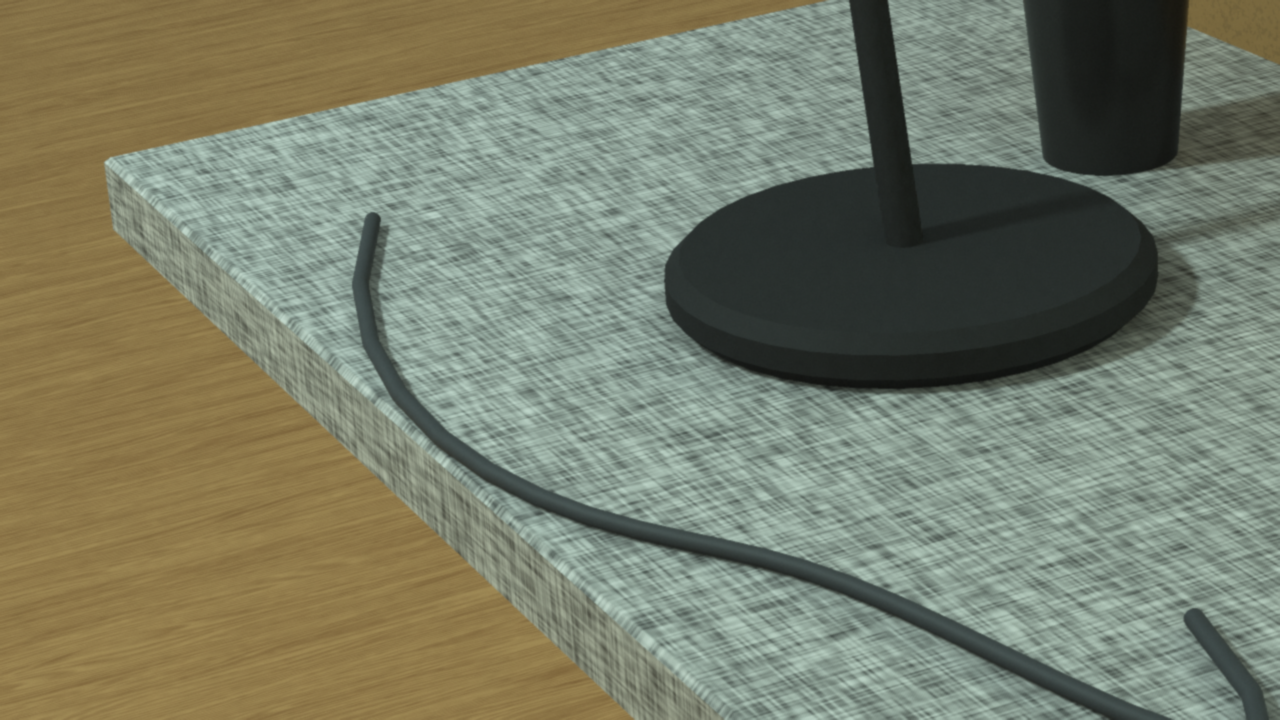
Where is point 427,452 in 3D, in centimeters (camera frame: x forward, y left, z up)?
(110.0, 6.2, -2.7)

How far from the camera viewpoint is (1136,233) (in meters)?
1.164

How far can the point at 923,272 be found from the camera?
45.17 inches

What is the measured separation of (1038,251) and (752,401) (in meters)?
0.110

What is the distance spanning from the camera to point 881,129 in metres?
1.161

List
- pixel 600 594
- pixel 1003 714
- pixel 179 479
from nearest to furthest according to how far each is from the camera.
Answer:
pixel 1003 714, pixel 600 594, pixel 179 479

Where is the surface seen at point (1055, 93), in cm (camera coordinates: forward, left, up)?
(125.9, -13.9, 8.9)

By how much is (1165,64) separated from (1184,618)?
34.0cm

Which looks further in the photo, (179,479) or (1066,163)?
(179,479)

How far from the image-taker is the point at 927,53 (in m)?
1.397

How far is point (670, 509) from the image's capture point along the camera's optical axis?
104.7 centimetres

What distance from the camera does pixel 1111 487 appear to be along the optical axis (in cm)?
103.9

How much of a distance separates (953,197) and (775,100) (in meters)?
0.169

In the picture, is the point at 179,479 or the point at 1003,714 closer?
the point at 1003,714

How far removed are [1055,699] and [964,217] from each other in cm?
29.0

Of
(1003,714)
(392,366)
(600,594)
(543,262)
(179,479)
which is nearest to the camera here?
(1003,714)

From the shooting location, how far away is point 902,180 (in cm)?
116.4

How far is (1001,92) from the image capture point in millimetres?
1350

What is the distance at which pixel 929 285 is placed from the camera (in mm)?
1137

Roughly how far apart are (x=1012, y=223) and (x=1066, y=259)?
36mm

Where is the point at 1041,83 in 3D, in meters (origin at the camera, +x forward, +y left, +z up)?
(1.264, -0.135, 0.093)

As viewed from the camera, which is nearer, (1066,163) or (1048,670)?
(1048,670)

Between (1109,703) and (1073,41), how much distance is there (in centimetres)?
38.1
